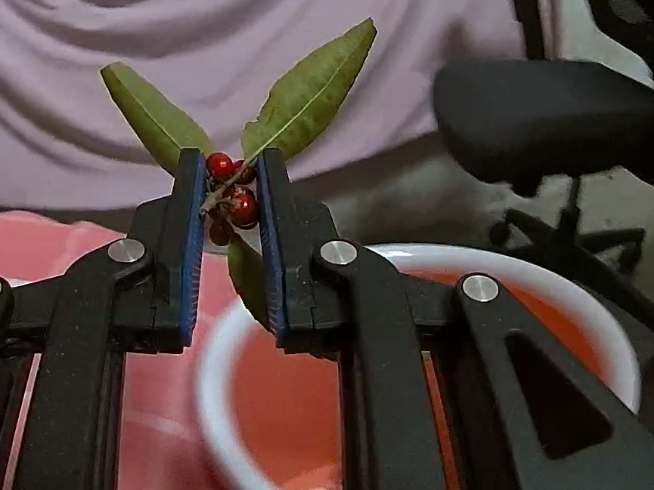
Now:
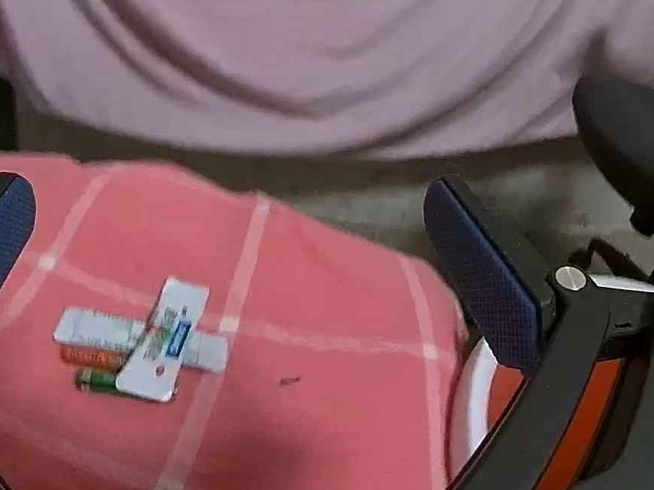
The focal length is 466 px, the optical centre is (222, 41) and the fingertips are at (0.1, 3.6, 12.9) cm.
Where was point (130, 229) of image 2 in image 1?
out of view
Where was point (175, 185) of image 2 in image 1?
[22, 222]
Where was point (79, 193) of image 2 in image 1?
out of view
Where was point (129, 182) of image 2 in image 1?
out of view
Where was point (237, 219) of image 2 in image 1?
[61, 241]
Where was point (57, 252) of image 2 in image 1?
out of view
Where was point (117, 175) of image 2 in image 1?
out of view
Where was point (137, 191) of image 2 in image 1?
out of view
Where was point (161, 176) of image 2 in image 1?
[13, 218]
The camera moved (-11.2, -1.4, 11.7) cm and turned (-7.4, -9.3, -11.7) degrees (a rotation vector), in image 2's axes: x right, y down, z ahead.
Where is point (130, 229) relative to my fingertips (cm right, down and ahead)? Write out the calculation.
Match in image 1: out of view, so can't triangulate
Estimated depth: about 25.3 cm
Right of the camera: about -5.4 cm
Down from the camera: about 11.0 cm
From the fingertips = (right, down, depth) - fingertips = (-5.4, 11.0, 25.3) - (0.1, 3.6, 12.9) = (-5.5, 7.4, 12.4) cm
Between the fingers? no
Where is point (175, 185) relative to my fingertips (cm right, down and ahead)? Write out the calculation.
Match in image 1: (22, 222)
Lens distortion: too large to triangulate
Estimated depth: about 29.8 cm
Right of the camera: about -3.1 cm
Down from the camera: about 9.6 cm
From the fingertips = (right, down, depth) - fingertips = (-3.1, 9.6, 29.8) - (0.1, 3.6, 12.9) = (-3.2, 6.0, 16.9) cm
Between the fingers? no
